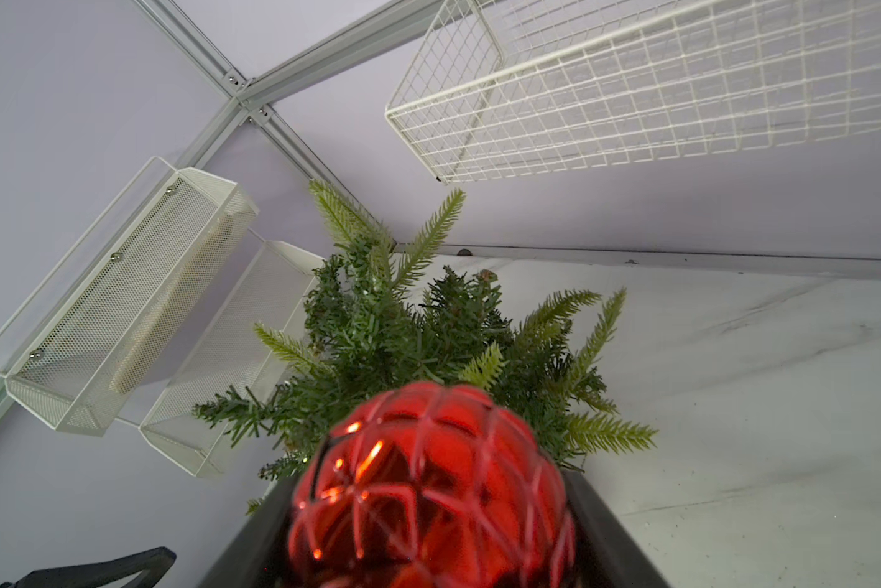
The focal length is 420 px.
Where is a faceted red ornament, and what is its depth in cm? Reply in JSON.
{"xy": [431, 532], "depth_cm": 6.5}
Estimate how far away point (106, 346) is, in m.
0.572
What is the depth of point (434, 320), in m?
0.258
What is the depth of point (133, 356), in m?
0.499
